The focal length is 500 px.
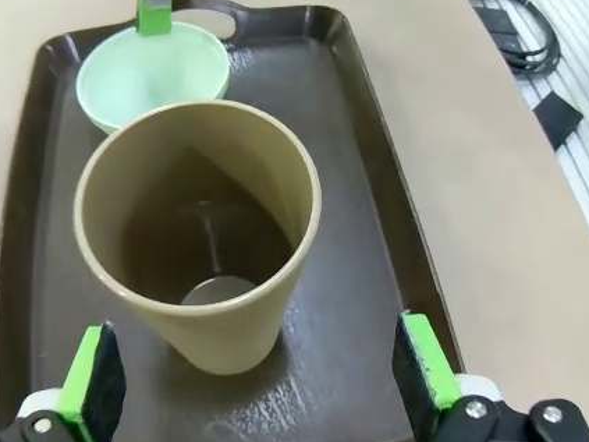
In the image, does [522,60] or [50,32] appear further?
[522,60]

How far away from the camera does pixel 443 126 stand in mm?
412

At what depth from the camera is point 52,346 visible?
0.301 meters

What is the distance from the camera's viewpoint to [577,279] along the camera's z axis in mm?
346

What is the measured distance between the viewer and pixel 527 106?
428 mm

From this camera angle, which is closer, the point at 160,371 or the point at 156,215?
the point at 156,215

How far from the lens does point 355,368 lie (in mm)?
306

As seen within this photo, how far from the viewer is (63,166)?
0.368 metres

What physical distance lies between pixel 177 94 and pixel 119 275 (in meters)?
0.235

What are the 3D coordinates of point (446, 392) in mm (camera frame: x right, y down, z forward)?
(33, 37, 102)

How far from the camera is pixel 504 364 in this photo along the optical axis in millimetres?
314

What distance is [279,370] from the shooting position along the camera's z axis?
304mm

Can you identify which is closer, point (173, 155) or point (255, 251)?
point (173, 155)

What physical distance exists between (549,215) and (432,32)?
22.1cm

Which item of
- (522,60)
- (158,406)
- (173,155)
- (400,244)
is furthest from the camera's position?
(522,60)

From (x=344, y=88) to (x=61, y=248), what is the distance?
0.861 feet

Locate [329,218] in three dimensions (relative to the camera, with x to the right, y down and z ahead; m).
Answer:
(0.025, -0.002, 0.359)

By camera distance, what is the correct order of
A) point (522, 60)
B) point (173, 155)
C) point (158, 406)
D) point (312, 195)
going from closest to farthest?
1. point (312, 195)
2. point (173, 155)
3. point (158, 406)
4. point (522, 60)

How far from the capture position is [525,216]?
37.2cm

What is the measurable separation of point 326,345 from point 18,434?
23.8 cm

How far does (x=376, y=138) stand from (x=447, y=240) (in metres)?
0.093

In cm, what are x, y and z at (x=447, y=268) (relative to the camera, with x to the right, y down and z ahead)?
(10.9, 3.4, 34.8)

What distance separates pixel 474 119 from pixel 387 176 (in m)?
0.120
